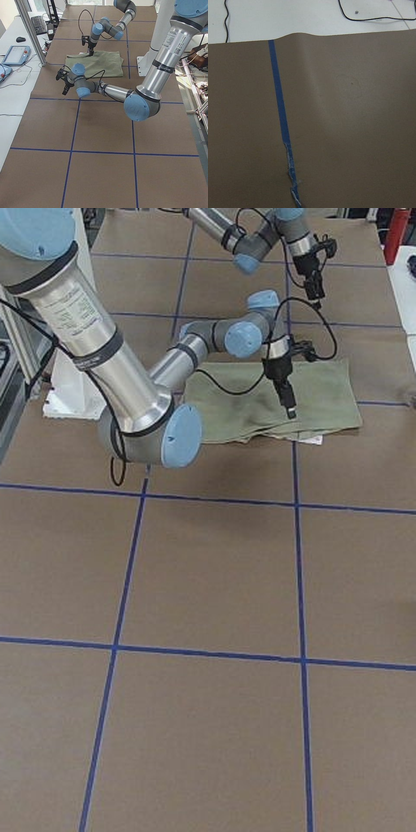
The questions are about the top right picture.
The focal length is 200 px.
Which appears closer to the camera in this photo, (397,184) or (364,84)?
(397,184)

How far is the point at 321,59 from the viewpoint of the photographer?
35.7 cm

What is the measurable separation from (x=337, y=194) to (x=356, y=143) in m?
0.074

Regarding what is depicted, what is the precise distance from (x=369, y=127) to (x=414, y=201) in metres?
0.110

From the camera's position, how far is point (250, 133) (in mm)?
278

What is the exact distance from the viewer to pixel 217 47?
1.147 feet

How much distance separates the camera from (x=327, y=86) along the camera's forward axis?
329 mm

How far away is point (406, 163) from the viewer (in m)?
0.274

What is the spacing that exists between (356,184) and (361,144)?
0.054 m

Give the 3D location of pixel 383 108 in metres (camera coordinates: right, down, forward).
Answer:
(0.114, 0.007, 0.317)

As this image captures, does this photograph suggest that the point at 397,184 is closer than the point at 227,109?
Yes

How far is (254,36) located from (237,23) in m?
0.066

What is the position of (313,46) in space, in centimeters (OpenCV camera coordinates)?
(0.3, -10.5, 37.0)

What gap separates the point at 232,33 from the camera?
0.514 metres

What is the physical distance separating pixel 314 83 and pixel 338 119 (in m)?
0.072

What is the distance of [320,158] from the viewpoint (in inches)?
10.56

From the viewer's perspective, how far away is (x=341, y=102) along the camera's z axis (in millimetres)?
316

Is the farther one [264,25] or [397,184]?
[264,25]

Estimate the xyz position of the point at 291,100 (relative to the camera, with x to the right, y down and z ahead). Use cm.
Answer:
(-3.1, -0.5, 30.9)

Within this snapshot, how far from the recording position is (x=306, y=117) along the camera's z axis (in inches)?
11.70

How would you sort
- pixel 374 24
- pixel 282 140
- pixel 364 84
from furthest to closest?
pixel 374 24 > pixel 364 84 > pixel 282 140

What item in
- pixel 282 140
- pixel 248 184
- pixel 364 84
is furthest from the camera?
pixel 364 84

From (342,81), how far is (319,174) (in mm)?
157
